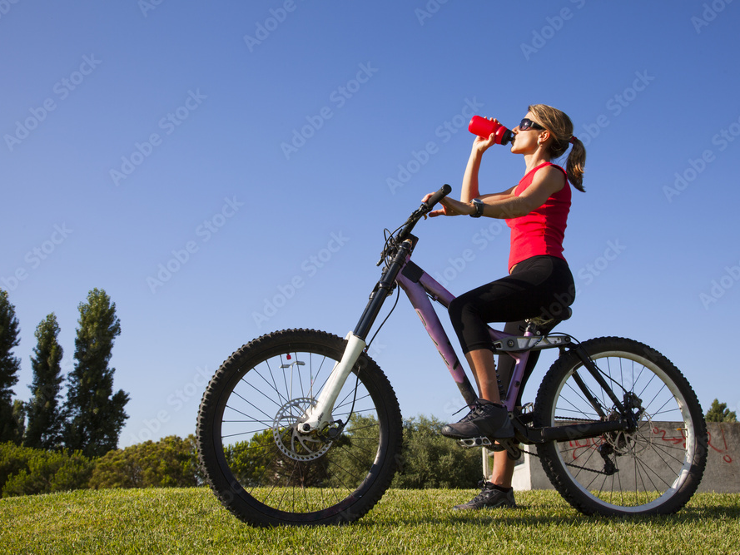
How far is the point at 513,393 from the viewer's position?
3.26 meters

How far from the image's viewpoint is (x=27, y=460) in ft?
62.6

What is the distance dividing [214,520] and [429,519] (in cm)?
116

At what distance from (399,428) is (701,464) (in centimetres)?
190

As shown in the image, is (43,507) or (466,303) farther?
(43,507)

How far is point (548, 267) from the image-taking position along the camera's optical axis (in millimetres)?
3277

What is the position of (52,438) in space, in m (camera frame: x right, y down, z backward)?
(-17.46, 8.87, -31.96)

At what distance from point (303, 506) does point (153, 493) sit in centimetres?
286

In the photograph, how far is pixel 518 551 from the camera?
2.38 meters

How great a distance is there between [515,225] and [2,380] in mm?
34682

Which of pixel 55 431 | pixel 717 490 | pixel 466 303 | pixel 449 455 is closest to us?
pixel 466 303

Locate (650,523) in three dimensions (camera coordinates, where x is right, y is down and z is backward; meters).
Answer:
(1.45, 1.27, -2.97)

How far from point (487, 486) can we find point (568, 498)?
664 mm

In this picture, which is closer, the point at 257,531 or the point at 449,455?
the point at 257,531

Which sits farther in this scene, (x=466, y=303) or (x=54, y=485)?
(x=54, y=485)

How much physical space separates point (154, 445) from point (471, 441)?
70.3ft

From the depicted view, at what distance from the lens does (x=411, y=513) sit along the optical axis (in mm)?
3380

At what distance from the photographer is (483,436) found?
2.96m

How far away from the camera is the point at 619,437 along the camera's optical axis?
133 inches

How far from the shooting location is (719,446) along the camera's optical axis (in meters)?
10.5

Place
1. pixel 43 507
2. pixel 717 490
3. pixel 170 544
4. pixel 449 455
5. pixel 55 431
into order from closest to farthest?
pixel 170 544, pixel 43 507, pixel 717 490, pixel 449 455, pixel 55 431

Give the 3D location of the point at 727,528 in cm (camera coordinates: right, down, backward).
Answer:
(180, 127, -289)

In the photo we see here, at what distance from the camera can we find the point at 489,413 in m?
2.97
